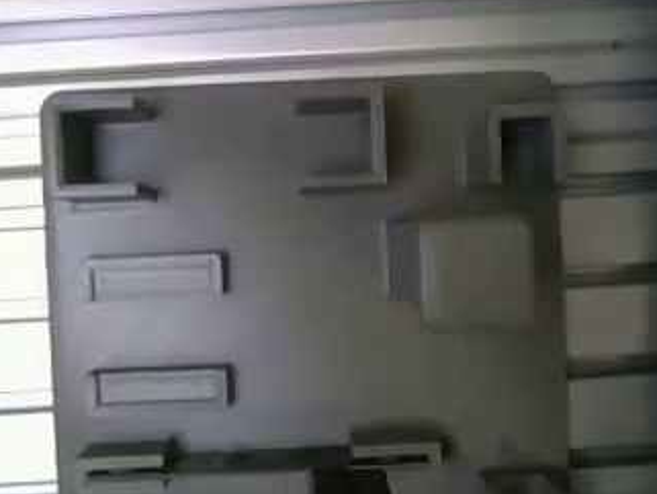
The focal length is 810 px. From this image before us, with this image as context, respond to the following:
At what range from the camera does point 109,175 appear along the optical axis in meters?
0.335

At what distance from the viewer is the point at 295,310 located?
338mm

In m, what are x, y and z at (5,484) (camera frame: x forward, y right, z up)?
(0.343, -0.141, -0.103)

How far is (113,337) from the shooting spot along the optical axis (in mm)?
334

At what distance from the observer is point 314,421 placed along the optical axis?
0.340m

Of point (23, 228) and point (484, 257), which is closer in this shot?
point (484, 257)

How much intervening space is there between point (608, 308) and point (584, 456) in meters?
0.065

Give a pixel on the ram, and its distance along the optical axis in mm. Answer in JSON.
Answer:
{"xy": [248, 462], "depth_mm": 337}

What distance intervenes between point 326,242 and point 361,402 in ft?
0.226

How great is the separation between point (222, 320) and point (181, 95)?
0.315 feet

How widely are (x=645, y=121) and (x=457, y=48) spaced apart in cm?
8.8

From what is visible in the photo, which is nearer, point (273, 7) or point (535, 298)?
point (535, 298)

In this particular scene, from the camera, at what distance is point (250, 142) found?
0.337 meters

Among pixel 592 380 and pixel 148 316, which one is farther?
pixel 592 380

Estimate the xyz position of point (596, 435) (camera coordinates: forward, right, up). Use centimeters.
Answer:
(35.7, 11.6, -8.2)

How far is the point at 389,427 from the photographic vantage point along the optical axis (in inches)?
13.47

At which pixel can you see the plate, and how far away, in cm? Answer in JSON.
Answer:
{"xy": [312, 318], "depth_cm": 33.8}

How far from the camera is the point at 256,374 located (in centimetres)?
33.7

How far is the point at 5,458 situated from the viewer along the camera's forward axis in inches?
13.45
